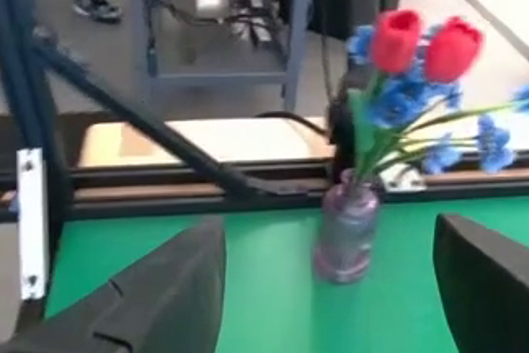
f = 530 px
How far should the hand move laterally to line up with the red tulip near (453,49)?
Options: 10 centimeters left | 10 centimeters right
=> 10 centimeters right
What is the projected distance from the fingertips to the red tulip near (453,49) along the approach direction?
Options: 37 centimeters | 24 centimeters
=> 24 centimeters
